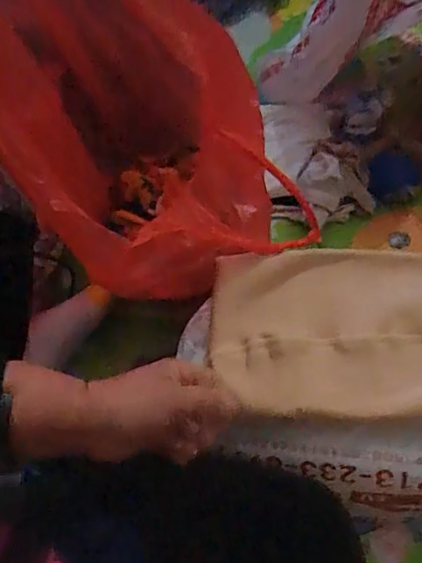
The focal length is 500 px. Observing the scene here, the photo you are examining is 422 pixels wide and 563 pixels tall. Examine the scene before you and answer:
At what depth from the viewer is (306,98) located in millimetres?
696

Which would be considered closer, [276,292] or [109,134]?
[276,292]

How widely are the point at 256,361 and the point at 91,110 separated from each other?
349mm

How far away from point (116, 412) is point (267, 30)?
2.627ft

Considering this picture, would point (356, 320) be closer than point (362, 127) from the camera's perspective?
Yes

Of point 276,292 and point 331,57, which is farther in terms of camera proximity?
point 331,57

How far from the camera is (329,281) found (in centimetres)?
45.4

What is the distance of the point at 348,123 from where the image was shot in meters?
0.679

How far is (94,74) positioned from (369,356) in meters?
0.399

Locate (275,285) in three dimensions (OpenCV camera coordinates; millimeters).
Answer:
(59, 4, 462)

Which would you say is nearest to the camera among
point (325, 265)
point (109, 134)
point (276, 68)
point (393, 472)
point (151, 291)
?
point (393, 472)

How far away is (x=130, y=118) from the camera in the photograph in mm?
597

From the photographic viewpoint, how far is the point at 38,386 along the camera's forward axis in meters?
0.350

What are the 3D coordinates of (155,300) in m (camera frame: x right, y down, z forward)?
(-0.064, 0.023, 0.591)

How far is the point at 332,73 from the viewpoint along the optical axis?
665mm

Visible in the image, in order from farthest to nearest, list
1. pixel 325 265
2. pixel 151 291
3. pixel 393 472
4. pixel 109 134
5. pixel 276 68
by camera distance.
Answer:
1. pixel 276 68
2. pixel 109 134
3. pixel 151 291
4. pixel 325 265
5. pixel 393 472

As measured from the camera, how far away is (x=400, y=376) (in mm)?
413

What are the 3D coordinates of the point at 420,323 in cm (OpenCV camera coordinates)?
(18.2, 3.6, 42.5)

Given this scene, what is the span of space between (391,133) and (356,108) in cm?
5.9

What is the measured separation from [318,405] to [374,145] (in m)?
0.408

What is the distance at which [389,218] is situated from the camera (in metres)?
0.672

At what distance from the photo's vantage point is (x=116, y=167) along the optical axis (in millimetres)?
653

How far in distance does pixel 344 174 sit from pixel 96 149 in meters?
0.310
